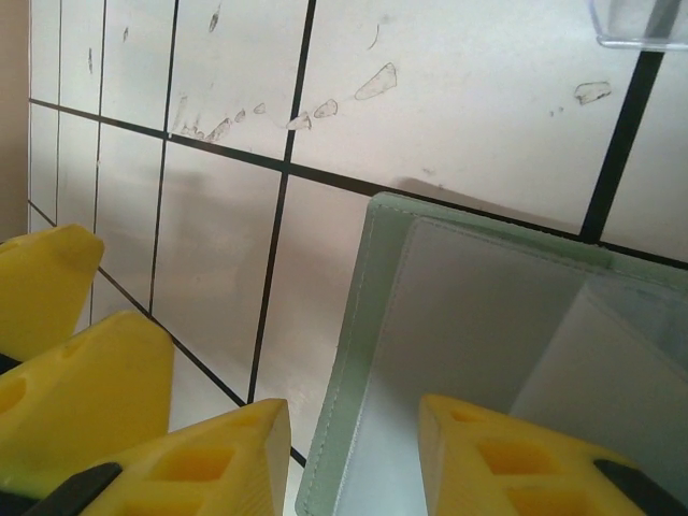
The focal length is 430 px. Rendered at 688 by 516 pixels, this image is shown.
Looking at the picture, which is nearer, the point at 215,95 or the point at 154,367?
the point at 154,367

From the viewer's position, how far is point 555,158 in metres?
0.090

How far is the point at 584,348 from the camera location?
8.4 cm

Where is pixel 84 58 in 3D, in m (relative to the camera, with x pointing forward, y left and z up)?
(0.293, 0.181, 0.142)

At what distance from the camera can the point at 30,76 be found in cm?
40.0

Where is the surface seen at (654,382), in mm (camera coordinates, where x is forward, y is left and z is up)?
(77, -57, -22)

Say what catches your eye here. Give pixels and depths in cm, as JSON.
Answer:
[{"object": "card holder", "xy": [505, 324], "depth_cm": 9.4}]

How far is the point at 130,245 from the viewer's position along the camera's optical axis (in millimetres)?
253

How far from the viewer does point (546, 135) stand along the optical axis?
0.091 metres

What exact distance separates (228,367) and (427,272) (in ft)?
0.366

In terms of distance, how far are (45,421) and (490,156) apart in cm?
10.4

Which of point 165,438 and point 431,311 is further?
point 431,311

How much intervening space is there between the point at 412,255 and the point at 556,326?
39mm

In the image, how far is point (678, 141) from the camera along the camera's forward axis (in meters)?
0.075

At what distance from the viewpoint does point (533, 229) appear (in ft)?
0.306

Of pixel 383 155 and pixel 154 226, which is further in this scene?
pixel 154 226

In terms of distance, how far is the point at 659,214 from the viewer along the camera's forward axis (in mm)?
78

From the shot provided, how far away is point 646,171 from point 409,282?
0.057m
